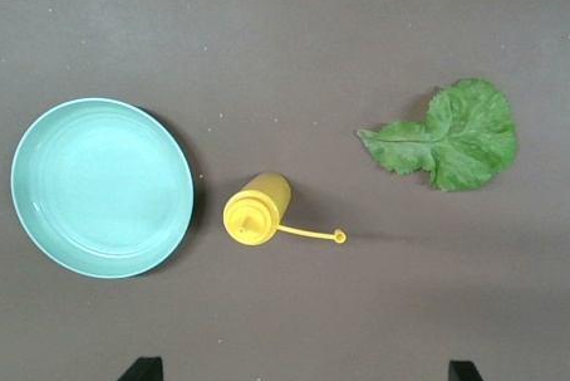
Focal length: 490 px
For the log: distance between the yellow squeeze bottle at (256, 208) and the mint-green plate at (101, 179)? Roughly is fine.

Somewhere around 24cm.

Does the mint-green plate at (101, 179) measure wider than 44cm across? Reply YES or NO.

NO.

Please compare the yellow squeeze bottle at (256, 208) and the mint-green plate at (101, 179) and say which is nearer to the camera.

The yellow squeeze bottle is nearer.

